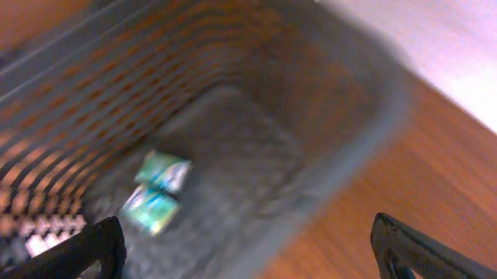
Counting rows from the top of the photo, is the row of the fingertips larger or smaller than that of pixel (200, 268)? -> Smaller
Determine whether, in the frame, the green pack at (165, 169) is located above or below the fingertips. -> Above
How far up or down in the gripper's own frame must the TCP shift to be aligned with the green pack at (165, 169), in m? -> 0.161 meters down
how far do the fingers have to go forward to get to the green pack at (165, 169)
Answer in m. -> About 0.292 meters
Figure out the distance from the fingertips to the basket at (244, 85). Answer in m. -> About 0.426 meters
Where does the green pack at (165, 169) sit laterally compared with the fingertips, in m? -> 0.144 meters left
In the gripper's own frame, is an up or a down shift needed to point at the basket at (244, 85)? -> Down
